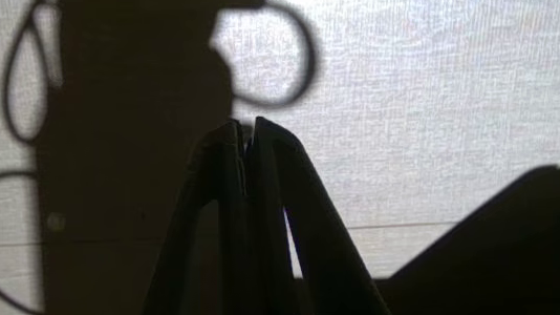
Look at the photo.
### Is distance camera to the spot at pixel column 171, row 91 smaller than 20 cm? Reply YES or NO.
NO.

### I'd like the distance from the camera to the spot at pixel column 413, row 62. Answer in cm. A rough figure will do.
46

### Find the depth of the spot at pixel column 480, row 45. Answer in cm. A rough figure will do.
46

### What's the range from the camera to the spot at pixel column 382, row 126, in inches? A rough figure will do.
19

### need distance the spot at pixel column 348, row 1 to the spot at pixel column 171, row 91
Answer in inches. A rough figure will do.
5

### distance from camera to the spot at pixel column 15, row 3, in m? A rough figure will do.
0.41

